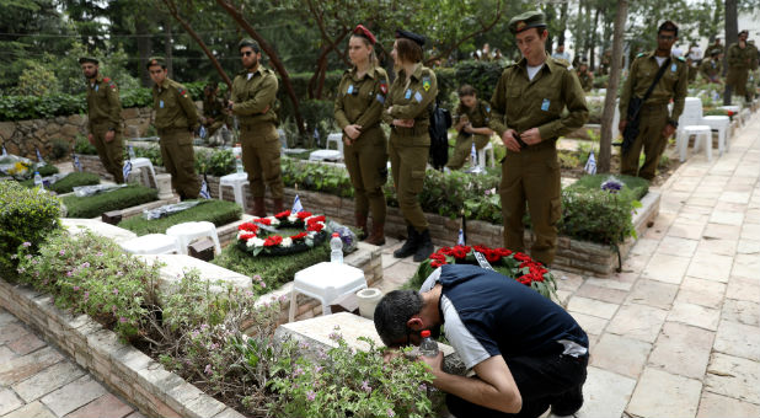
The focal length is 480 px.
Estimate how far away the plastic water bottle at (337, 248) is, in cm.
348.0
